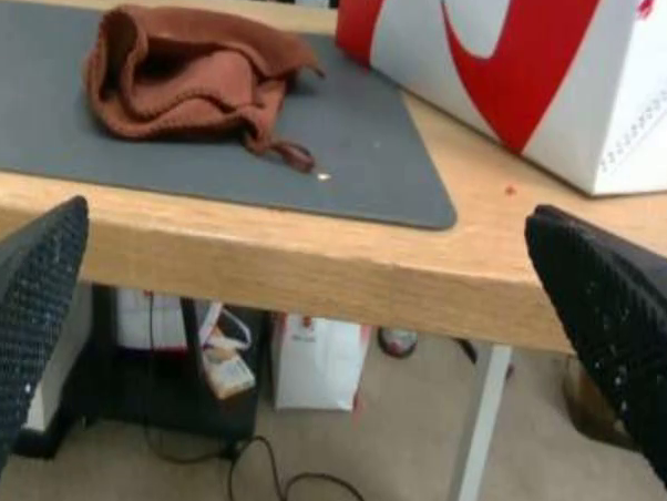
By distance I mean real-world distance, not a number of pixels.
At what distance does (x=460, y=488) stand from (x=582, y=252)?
107.4cm

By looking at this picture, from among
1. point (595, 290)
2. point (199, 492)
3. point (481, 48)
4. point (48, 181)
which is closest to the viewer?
point (595, 290)

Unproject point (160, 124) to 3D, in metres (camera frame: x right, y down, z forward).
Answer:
(-0.096, -0.052, 0.286)

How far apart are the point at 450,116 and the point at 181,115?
0.216 m

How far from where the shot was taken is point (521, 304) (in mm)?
248

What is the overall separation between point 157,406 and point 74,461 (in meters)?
0.197

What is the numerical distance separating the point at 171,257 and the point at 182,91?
0.305 feet

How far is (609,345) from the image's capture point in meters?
0.113

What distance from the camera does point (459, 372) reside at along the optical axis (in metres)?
1.627

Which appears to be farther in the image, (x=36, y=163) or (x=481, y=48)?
(x=481, y=48)

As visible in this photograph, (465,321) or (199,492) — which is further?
(199,492)

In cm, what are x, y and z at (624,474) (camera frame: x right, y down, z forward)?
(68.6, 39.8, 142.7)

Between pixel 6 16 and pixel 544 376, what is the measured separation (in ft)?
5.117

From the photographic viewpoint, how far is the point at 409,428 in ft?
4.694

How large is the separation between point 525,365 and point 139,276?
1.597 metres

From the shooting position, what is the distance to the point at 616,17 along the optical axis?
0.302 meters

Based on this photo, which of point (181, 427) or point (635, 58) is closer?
point (635, 58)

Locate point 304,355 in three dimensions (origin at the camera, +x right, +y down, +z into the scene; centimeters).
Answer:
(-7.6, 19.2, 135.7)

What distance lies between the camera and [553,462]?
1421 millimetres

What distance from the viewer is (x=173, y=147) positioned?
11.27 inches

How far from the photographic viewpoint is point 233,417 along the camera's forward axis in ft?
4.012

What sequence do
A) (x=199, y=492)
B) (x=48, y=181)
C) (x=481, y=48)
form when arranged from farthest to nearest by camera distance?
(x=199, y=492), (x=481, y=48), (x=48, y=181)

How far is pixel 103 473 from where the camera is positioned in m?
1.136
